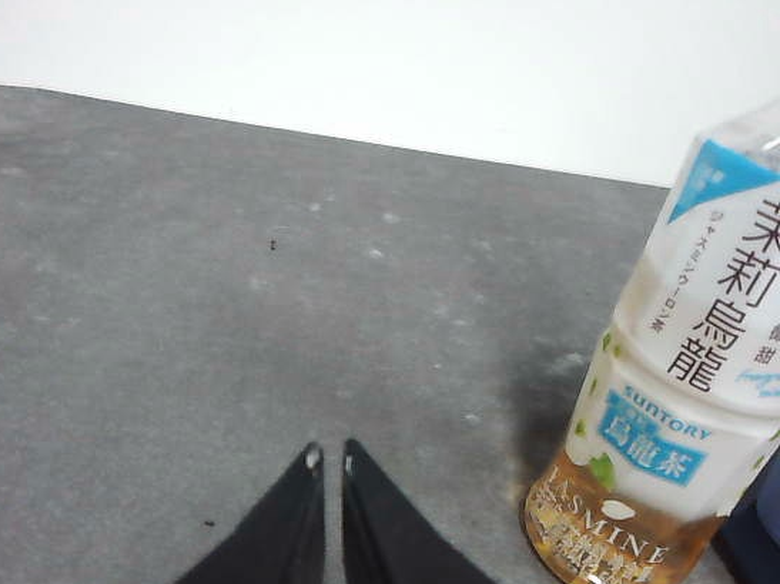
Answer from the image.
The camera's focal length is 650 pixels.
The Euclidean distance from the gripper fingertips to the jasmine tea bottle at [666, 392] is 13 cm.
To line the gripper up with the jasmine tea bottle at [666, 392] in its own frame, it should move 11 cm right and 3 cm down.
